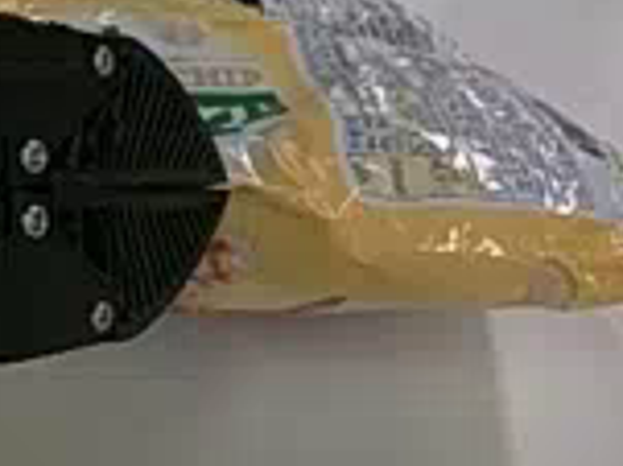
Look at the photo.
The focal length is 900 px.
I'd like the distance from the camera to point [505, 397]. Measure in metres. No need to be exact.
Approx. 0.30 metres.
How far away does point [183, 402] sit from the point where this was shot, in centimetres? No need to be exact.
Approx. 26 centimetres.
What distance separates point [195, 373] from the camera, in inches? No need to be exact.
Approx. 11 inches.
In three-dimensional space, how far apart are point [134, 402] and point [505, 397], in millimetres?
Approx. 119 millimetres.
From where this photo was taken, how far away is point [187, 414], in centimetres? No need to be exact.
Approx. 26 centimetres.
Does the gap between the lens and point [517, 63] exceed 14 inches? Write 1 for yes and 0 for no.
1
